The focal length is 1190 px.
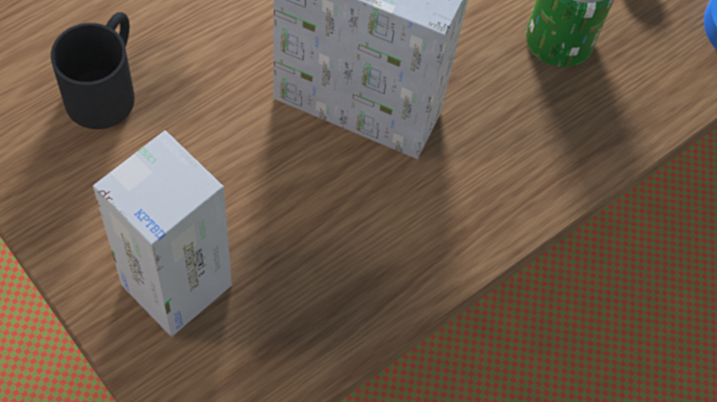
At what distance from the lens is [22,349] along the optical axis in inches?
67.41

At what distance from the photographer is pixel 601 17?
1156 millimetres

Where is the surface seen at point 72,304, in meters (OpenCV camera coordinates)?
(-0.259, 0.093, 1.078)

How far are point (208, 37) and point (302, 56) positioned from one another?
0.521 feet

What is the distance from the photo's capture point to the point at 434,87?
1053mm

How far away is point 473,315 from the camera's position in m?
1.780

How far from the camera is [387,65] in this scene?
105.2 centimetres

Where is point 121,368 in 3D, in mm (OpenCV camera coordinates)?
(-210, 149, 1053)

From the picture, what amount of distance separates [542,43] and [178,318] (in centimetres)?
45.9

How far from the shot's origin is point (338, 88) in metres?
1.120

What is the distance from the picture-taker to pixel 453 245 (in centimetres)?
112.8

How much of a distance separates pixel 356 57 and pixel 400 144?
12.8 centimetres

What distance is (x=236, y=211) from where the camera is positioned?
113.0 cm

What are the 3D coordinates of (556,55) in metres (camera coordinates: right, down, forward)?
(0.201, -0.147, 1.206)

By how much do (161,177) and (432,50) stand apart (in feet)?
0.837

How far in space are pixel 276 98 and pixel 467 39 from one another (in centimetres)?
21.2

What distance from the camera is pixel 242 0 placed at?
1.241 m
